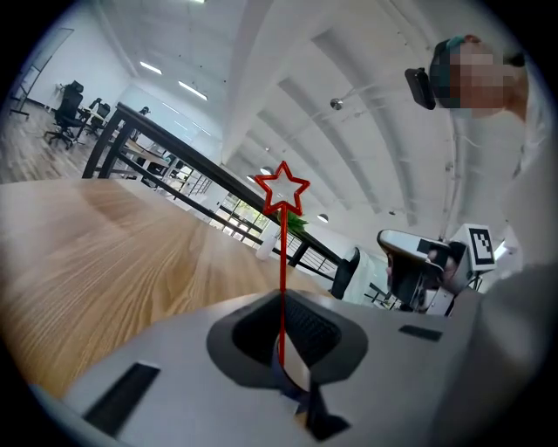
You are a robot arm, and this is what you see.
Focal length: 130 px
point (292, 153) depth value: 4.46 m
point (322, 142) ↔ point (193, 160) distance: 3.86 m
nearer of point (380, 124) and point (322, 142): Point (380, 124)
point (371, 222) vs point (255, 117) nearer: Point (255, 117)
